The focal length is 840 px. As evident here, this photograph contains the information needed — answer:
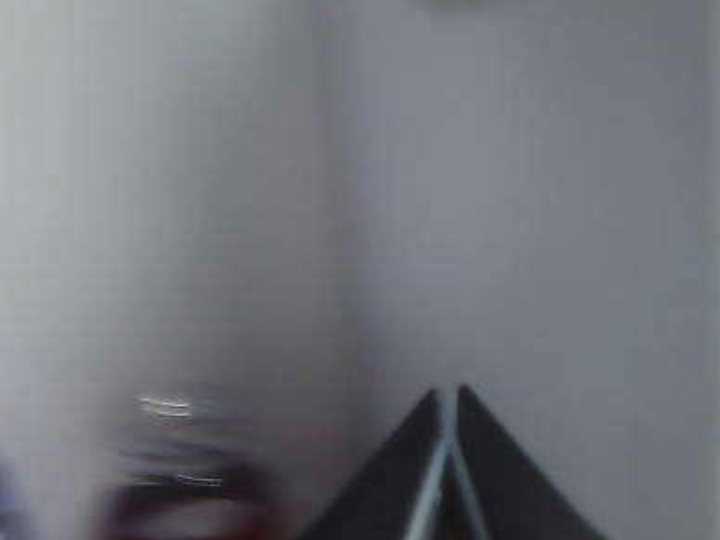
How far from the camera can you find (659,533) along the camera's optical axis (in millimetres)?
199

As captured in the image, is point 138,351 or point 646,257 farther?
point 138,351

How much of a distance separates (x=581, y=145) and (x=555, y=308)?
0.05 m

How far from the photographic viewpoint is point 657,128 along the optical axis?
6.94 inches

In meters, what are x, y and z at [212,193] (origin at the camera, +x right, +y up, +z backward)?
(-0.065, 0.034, -0.379)

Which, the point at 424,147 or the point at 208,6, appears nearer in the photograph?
the point at 424,147

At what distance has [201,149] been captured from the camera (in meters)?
0.37

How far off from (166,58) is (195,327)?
12.0cm

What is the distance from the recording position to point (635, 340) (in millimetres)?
197

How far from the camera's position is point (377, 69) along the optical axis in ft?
1.06

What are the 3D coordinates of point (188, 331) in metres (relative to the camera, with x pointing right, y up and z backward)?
(-0.077, -0.027, -0.393)

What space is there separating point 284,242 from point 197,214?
0.137 feet

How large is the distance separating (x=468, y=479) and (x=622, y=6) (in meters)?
0.14

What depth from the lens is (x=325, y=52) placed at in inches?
14.80

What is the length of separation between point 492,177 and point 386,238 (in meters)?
0.10

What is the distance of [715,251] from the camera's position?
0.550ft

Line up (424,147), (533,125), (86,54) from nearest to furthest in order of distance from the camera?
(533,125) < (424,147) < (86,54)

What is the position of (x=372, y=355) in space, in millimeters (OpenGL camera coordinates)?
(6, -38, -383)

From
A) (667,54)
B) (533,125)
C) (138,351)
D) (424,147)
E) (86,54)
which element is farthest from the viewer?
(138,351)

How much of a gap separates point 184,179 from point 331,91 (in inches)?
2.95

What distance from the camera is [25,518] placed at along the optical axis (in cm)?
38.3

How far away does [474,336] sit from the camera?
0.28 metres

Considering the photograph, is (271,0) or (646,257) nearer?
(646,257)
